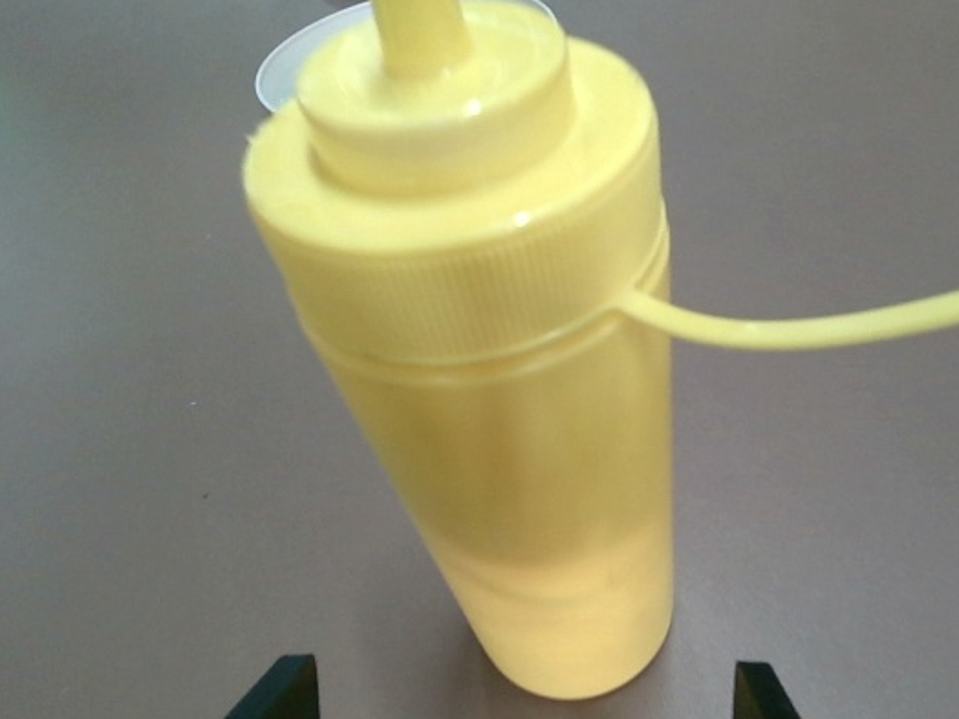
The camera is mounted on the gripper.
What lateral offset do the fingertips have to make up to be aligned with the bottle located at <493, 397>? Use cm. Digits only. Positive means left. +0.2
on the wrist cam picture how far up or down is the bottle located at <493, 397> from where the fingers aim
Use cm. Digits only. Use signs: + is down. -7.0
